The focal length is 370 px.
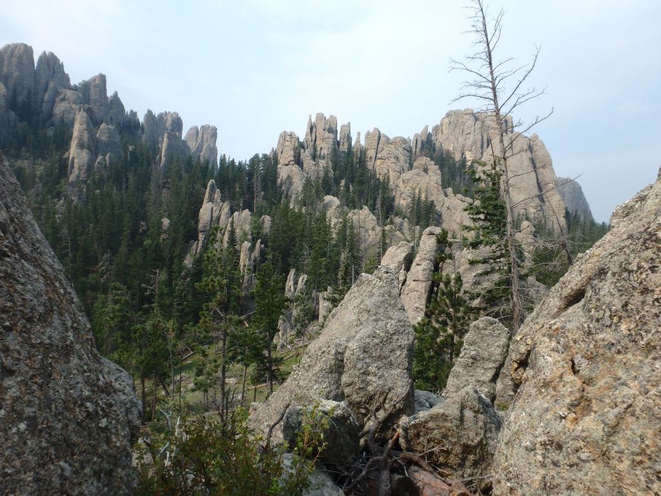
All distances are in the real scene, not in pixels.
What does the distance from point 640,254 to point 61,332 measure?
198 inches

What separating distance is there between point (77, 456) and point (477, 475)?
5059 mm

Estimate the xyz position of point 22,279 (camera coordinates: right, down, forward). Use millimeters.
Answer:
(-2489, 253, 2988)

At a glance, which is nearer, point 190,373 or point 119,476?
point 119,476

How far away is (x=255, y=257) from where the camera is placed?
63.5 meters

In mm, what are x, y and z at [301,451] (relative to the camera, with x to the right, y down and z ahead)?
(-300, 2078, 3768)

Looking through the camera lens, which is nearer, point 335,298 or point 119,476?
point 119,476

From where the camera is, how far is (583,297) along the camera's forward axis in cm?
395

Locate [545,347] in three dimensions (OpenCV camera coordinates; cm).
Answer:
(227, 105, 390)

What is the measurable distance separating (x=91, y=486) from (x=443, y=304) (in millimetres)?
18364

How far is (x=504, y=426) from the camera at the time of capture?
398cm

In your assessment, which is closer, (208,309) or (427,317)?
(208,309)

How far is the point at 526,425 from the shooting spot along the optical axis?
11.8ft

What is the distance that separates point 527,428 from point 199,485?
10.4ft

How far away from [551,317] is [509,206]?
410 inches

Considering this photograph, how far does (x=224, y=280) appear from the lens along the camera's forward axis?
674 inches

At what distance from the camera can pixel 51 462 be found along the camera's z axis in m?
2.62

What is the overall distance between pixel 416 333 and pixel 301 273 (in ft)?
137

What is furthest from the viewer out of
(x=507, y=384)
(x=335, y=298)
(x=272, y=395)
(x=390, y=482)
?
(x=335, y=298)

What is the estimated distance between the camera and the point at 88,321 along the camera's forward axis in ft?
12.3

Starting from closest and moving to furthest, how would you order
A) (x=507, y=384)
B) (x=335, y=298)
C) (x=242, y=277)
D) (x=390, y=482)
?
1. (x=390, y=482)
2. (x=507, y=384)
3. (x=242, y=277)
4. (x=335, y=298)

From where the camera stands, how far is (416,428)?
18.2ft

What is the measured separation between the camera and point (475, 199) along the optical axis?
22.2 meters
